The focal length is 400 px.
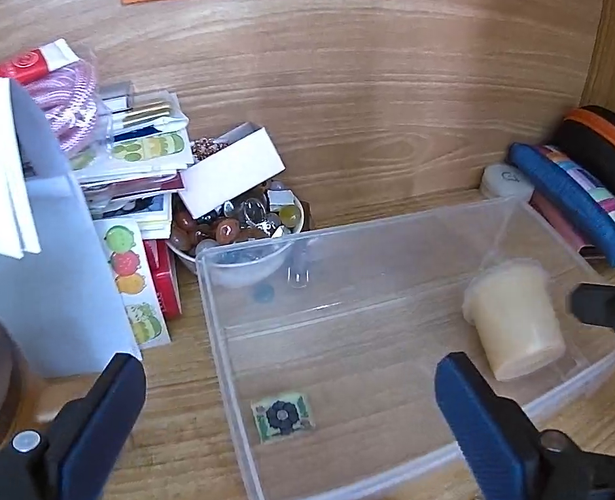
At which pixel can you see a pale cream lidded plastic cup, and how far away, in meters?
[516,318], 0.233 meters

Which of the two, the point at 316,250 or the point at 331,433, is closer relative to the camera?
the point at 331,433

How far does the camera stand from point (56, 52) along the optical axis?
0.19m

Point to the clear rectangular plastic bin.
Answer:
(439, 457)

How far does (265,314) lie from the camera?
300 millimetres

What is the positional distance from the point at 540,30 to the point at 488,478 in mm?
453

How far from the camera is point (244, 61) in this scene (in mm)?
285

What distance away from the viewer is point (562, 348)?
0.22m

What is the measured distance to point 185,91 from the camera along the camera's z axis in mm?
284

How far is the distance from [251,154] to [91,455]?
220 mm

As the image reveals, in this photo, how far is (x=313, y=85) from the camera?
317 mm

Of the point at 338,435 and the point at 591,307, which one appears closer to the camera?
the point at 591,307

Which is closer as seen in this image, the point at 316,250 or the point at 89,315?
the point at 89,315

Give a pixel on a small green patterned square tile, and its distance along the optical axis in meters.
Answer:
(282, 417), 0.221 meters

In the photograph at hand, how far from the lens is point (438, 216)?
0.28m

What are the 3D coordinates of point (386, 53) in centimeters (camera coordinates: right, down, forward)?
(7.0, -17.1, 31.8)

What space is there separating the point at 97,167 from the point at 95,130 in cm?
2.5

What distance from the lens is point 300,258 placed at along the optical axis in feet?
0.89

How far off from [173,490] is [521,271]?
0.26 metres

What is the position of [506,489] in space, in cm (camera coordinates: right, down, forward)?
(4.0, 4.8, 6.3)
